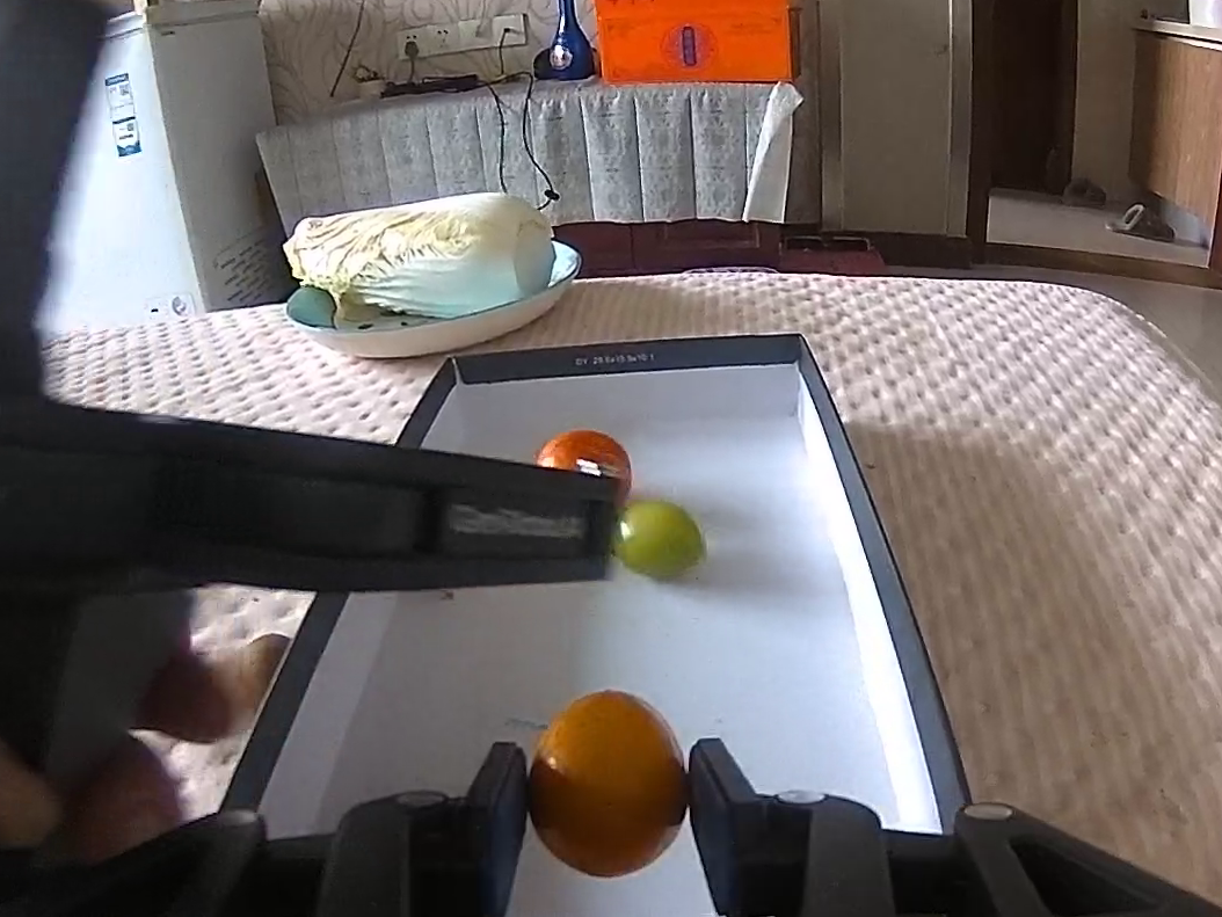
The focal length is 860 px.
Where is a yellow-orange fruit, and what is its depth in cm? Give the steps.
Pixel: (609, 799)
Edges: (608, 691), (608, 878)
Size in the image = 878 - 691 = 187 px
Real size ~ 3.1 cm
Distance from the camera = focal length * real size / size in the image = 860 * 3.1 / 187 = 14.3 cm
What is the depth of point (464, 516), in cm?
12.2
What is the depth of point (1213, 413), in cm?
39.0
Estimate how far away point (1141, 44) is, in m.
2.43
